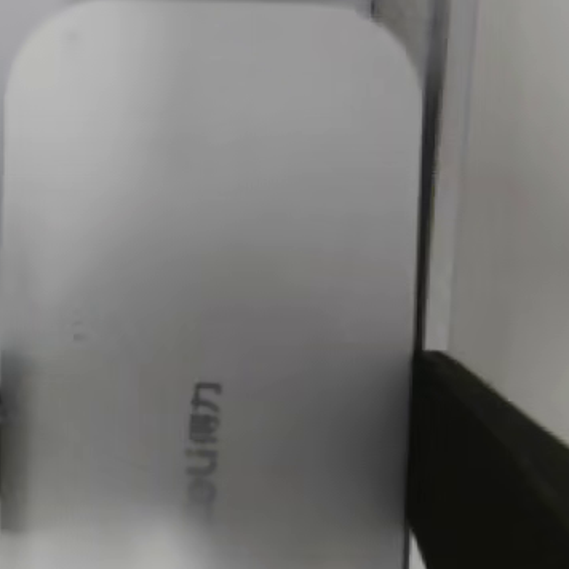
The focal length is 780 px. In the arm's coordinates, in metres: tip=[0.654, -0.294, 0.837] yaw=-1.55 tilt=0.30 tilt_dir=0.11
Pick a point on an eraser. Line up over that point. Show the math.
Eraser: at (208, 258)
Spot straight below the gripper: (197, 408)
Error right in the picture ≈ 0.002 m
Error up in the picture ≈ 0.025 m
Picture right, in the arm's axes = (cos(yaw), sin(yaw)) = (cos(-1.55), sin(-1.55)) = (0.021, -1.000)
Picture up, in the arm's axes = (-sin(yaw), cos(yaw)) = (1.000, 0.021)
Move = error right · picture right + error up · picture up = 0.002 · (0.021, -1.000) + 0.025 · (1.000, 0.021) = (0.025, -0.001) m
Goal = tip + move = (0.654, -0.294) + (0.025, -0.001) = (0.679, -0.295) m
Length of the move = √(0.025² + (-0.001)²) = 0.025 m
Lined up before moving (within 0.02 m)? 0.025 ≥ 0.02, so no
